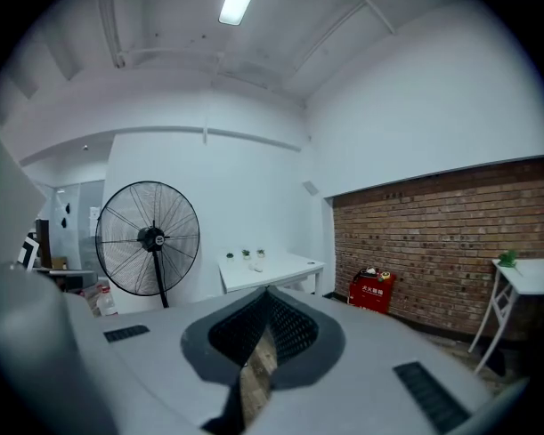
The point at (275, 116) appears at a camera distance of 1.57m.
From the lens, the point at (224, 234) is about 1.25m away.
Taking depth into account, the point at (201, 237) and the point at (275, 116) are 1.75m apart.
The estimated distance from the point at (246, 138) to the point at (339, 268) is 1.99m.
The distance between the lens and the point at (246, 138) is 1.42m.
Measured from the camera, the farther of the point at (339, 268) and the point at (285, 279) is the point at (339, 268).
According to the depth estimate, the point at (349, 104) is 1.18m from the camera.
